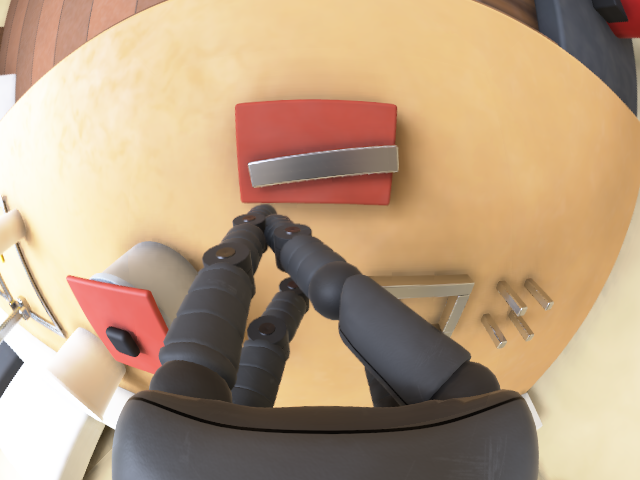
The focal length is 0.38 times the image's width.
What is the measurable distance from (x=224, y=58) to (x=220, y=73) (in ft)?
0.048

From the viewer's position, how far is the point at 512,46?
0.449ft

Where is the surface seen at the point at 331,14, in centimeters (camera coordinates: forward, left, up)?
(14.5, -1.0, 19.1)

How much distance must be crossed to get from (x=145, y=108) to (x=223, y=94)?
91mm

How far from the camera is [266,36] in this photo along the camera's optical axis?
155 millimetres

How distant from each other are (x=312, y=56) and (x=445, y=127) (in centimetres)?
13.3

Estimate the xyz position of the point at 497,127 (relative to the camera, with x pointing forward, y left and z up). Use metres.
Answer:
(0.181, -0.177, 0.112)

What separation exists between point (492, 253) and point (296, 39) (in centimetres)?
30.7

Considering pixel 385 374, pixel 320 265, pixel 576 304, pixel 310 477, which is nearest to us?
pixel 310 477

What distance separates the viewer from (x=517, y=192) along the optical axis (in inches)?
8.25

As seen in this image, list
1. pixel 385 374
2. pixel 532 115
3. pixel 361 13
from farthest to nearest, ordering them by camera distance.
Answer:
pixel 532 115 → pixel 361 13 → pixel 385 374

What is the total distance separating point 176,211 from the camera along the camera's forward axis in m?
0.229

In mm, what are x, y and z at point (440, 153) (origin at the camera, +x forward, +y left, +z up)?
(198, -112, 80)

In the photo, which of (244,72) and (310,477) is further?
(244,72)

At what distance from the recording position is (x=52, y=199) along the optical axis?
0.714ft

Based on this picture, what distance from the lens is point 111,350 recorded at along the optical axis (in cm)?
20.8

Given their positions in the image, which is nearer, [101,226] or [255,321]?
[255,321]

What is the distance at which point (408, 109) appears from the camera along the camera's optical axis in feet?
0.598

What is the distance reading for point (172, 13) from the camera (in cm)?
13.3

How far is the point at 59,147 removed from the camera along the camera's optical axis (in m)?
0.183

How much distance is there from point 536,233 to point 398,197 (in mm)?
211

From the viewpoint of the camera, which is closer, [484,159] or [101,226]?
[484,159]

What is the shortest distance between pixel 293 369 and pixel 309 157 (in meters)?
0.319
